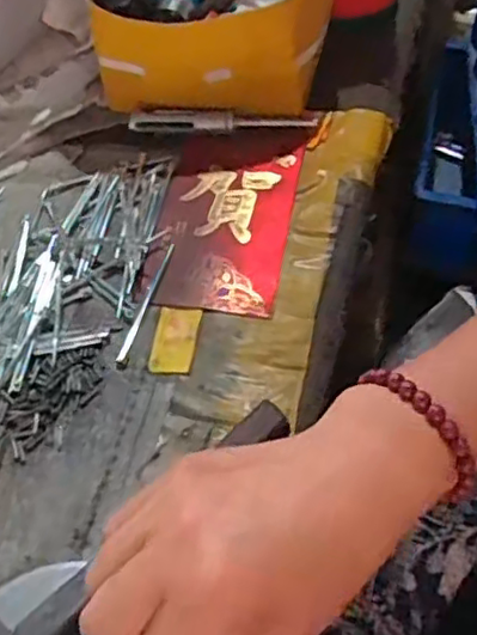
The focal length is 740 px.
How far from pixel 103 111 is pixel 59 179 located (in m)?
0.08

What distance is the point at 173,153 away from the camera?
52.4 centimetres

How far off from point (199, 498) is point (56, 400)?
0.16 metres

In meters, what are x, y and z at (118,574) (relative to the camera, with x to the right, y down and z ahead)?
(-0.045, 0.096, 0.291)

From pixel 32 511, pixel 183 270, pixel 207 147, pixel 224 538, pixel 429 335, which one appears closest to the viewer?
pixel 224 538

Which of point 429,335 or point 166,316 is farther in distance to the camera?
point 429,335

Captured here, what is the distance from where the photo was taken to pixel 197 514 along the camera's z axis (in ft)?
0.93

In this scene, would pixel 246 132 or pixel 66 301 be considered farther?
pixel 246 132

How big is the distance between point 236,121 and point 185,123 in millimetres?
37

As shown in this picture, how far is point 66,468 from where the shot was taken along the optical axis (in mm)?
396

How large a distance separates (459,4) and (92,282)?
1451 millimetres

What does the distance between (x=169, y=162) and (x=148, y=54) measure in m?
0.08

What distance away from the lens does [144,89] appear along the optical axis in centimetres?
52.9

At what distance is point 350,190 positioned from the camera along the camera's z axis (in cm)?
50.0

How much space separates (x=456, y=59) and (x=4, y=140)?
805 millimetres

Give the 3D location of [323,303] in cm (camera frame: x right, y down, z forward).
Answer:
(5.1, -0.9, 45.2)

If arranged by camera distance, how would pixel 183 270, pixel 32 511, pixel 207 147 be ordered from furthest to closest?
1. pixel 207 147
2. pixel 183 270
3. pixel 32 511

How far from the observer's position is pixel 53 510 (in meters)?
0.38

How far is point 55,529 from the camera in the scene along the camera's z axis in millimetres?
379

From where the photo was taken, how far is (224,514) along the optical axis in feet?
0.93

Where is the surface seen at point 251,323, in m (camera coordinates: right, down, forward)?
(0.008, 0.003, 0.443)

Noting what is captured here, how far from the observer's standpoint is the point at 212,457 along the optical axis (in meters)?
0.32
